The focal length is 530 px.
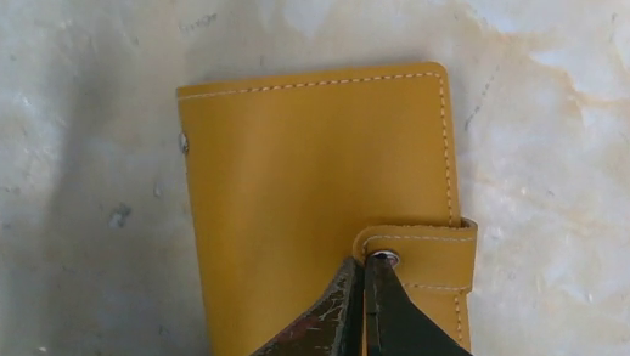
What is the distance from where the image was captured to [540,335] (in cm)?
16.5

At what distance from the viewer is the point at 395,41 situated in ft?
0.519

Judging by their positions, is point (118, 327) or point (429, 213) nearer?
point (429, 213)

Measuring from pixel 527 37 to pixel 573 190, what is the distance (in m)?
0.050

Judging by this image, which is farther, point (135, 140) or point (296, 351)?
point (135, 140)

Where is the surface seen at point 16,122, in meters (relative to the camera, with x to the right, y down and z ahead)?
(-0.089, -0.017, 0.171)

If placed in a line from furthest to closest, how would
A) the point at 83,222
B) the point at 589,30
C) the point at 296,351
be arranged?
the point at 83,222
the point at 589,30
the point at 296,351

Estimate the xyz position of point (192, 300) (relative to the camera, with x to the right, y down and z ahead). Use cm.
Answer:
(-3.8, 3.9, 17.3)

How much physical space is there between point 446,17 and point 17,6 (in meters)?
0.126

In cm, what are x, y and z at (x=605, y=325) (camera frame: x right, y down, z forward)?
(9.6, 4.9, 16.2)

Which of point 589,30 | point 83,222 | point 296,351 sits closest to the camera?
point 296,351

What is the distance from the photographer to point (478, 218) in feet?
0.532

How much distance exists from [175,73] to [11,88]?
0.161 ft

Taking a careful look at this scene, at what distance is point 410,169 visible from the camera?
154 millimetres

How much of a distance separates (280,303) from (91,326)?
6.5 cm

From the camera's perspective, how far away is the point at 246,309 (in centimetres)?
16.0

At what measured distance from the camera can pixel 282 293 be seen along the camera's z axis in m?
0.158

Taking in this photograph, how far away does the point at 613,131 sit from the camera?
0.155m

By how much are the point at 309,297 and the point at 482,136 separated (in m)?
0.072

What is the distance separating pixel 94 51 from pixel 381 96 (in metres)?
0.087

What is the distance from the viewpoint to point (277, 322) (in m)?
0.158

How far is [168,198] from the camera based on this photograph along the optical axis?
17.0 cm

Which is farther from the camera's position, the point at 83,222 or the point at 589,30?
the point at 83,222
